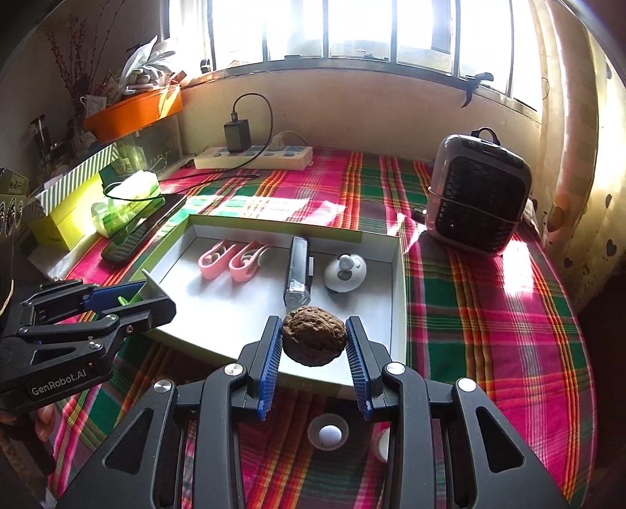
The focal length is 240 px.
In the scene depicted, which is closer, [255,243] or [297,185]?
[255,243]

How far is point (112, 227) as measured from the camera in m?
0.287

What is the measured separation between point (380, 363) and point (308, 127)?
525mm

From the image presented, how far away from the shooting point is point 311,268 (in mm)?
211

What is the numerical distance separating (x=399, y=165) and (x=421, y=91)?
17.6 centimetres

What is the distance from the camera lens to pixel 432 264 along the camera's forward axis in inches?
9.48

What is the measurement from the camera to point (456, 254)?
0.249 metres

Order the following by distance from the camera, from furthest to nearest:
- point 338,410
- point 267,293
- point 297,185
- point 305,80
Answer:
point 305,80 → point 297,185 → point 267,293 → point 338,410

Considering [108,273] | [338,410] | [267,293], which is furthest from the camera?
[108,273]

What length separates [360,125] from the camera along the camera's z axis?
1.480 feet

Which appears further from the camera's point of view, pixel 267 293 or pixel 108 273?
pixel 108 273

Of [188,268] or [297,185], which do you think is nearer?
[188,268]

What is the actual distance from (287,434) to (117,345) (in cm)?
11.9

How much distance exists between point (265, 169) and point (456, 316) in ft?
1.293

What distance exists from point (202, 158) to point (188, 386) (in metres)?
0.501

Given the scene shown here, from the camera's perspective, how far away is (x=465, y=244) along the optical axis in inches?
9.43

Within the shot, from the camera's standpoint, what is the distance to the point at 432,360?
165mm

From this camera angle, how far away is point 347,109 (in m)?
0.435

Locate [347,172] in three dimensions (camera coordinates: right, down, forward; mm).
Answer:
(66, -162, 411)

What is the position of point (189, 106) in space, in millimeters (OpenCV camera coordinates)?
(-317, -406, 472)

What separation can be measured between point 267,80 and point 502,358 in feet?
2.038

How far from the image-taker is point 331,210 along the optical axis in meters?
0.316

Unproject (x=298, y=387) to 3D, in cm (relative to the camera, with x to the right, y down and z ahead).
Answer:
(-0.8, 8.1, 14.3)
